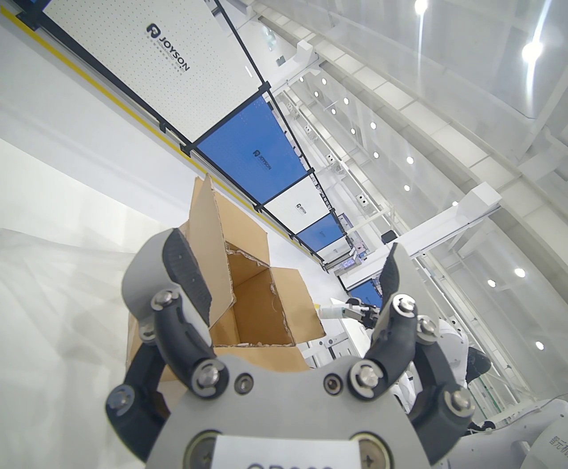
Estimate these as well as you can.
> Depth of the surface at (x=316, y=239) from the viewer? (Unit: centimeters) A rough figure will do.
509 centimeters
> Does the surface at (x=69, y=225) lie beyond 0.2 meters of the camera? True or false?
true
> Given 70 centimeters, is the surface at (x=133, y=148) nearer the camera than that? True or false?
false
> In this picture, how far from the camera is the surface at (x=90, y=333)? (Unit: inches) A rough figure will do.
12 inches
